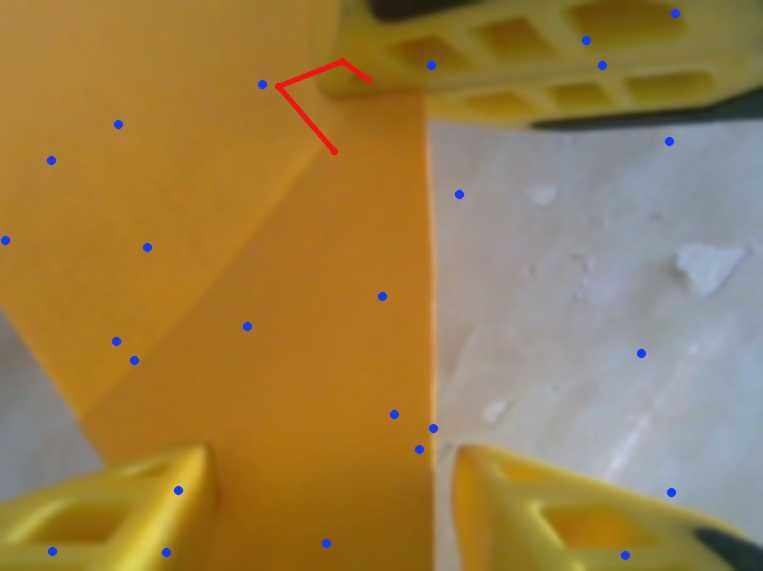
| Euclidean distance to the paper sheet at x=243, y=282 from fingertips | 0.036 m. |
